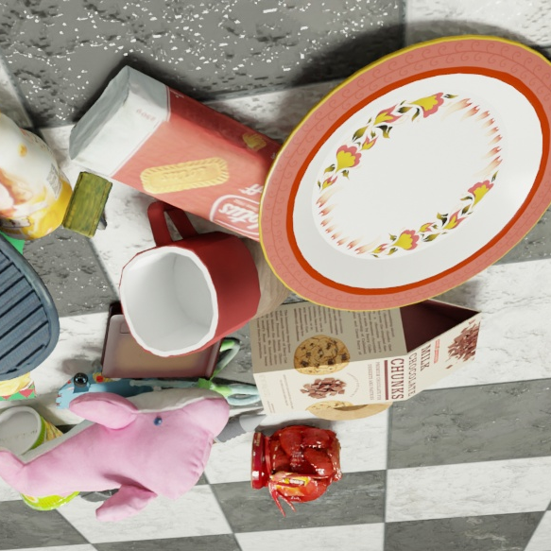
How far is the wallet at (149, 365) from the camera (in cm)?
84.6
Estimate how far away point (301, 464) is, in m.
1.005
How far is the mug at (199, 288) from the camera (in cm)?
67.9
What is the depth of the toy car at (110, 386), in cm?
92.1
